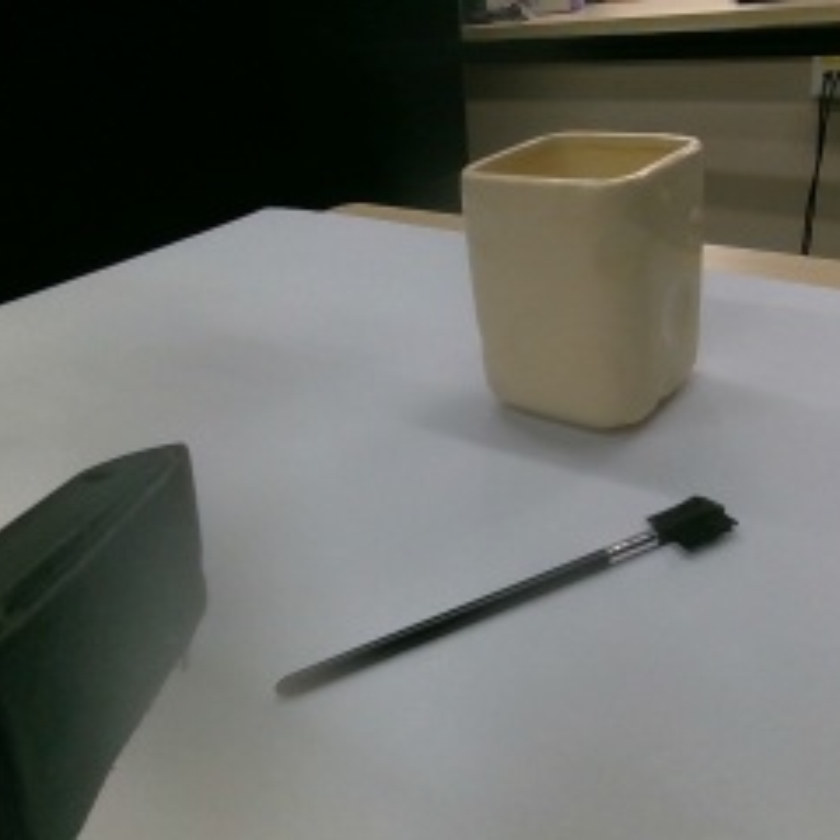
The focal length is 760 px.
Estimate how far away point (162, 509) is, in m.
0.077
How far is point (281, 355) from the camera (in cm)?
44.0
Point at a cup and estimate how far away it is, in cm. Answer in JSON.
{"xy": [579, 201], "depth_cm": 27.7}
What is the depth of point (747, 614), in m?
0.236
